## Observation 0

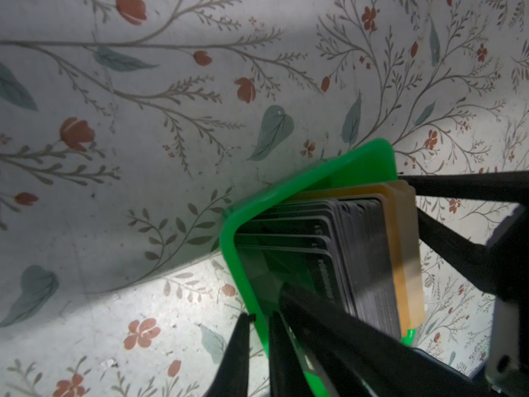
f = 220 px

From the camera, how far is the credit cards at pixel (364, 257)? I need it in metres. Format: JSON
{"value_m": 0.102}
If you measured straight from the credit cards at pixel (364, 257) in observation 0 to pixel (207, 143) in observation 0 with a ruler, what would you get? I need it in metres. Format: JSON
{"value_m": 0.090}
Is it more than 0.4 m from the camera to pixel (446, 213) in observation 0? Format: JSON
{"value": false}
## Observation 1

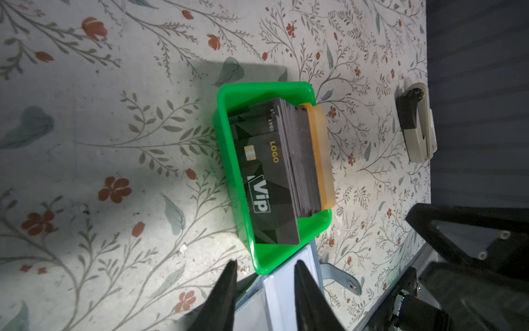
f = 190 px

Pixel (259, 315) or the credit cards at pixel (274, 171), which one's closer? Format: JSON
{"value": "credit cards at pixel (274, 171)"}
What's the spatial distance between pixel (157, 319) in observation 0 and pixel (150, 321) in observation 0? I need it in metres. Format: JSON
{"value_m": 0.003}
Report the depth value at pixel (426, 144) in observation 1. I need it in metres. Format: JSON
{"value_m": 0.394}
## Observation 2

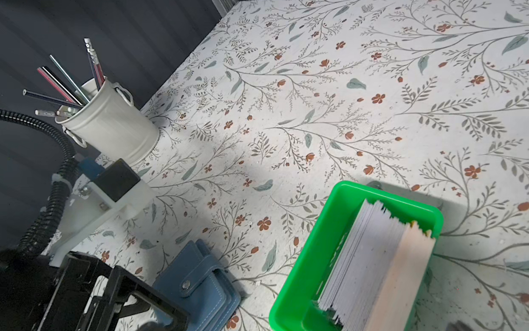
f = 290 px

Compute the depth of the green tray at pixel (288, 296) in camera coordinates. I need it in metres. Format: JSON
{"value_m": 0.226}
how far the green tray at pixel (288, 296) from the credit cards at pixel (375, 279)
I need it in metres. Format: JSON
{"value_m": 0.072}
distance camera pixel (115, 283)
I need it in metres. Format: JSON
{"value_m": 0.216}
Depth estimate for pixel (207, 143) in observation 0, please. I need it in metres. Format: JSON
{"value_m": 0.112}
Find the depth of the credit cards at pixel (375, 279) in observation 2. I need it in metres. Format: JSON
{"value_m": 0.189}
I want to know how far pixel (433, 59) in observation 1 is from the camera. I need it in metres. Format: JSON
{"value_m": 0.497}
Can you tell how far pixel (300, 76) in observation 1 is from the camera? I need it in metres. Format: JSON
{"value_m": 0.215}
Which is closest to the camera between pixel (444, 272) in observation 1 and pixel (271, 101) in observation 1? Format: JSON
{"value": "pixel (444, 272) in observation 1"}
